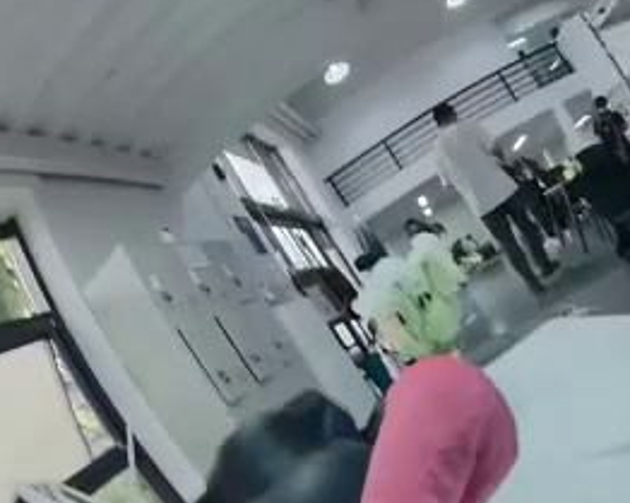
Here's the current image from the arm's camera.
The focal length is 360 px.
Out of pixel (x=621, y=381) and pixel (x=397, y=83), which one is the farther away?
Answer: pixel (x=397, y=83)
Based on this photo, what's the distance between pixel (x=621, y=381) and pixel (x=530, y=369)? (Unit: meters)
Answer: approximately 0.20 m
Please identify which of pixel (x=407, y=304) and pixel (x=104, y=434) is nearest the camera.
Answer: pixel (x=407, y=304)
